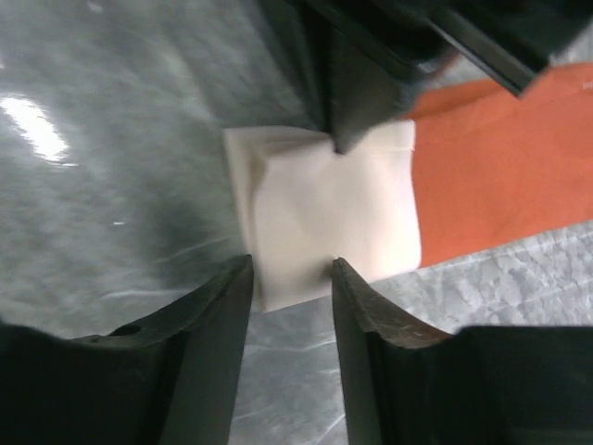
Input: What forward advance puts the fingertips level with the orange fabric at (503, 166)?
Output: 5.3 cm more.
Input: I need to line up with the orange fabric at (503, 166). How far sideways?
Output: My estimate is 10.3 cm right.
